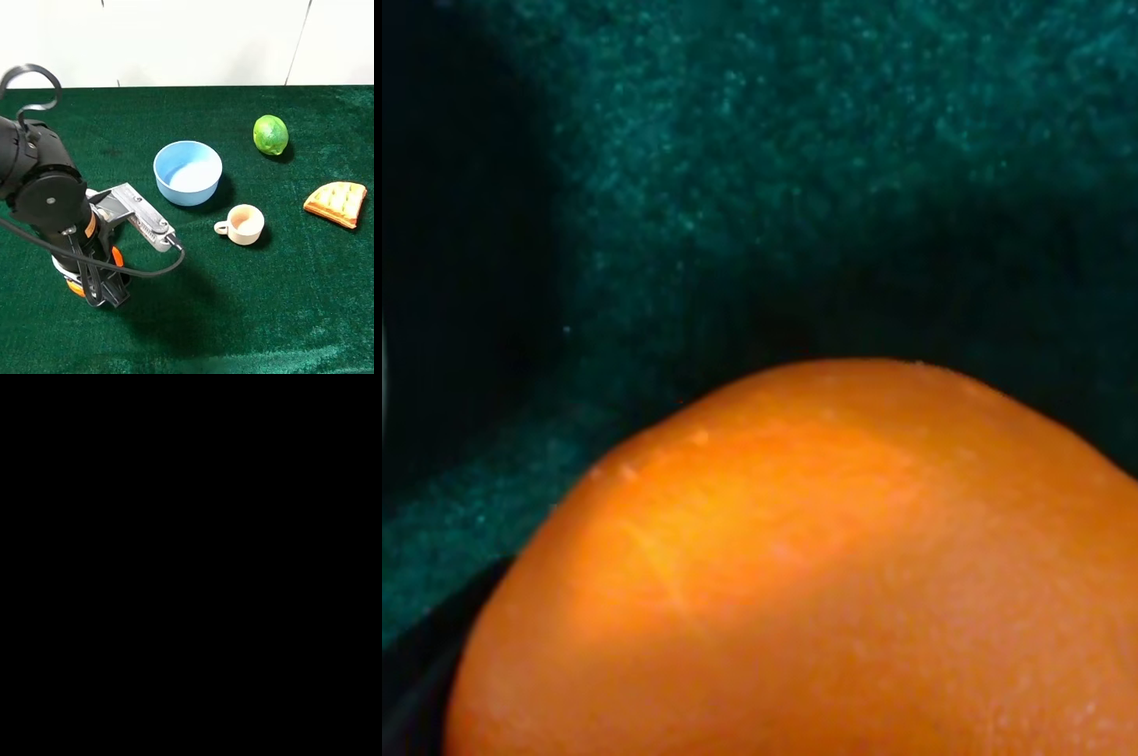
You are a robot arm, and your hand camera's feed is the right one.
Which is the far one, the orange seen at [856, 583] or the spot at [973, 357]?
the spot at [973, 357]

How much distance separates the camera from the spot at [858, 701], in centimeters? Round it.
roughly 6 cm

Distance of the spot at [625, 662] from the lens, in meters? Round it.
roughly 0.07 m

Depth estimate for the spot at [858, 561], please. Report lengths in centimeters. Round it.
roughly 7 cm

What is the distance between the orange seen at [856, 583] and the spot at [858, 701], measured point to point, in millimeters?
roughly 9 mm

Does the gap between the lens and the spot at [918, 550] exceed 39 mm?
yes

